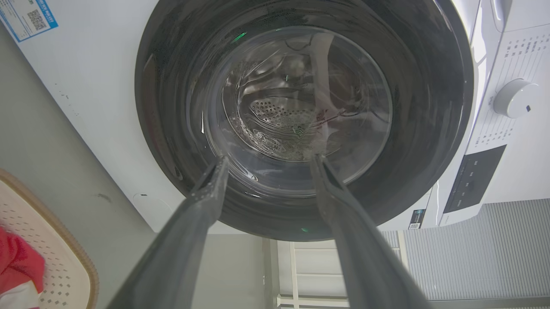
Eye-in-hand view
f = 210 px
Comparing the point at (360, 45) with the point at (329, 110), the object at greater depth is the point at (329, 110).
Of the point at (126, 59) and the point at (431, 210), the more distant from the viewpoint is the point at (431, 210).
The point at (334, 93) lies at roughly 35.6 cm from the camera.
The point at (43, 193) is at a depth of 39.4 cm.
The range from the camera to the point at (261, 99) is 38.7 cm.
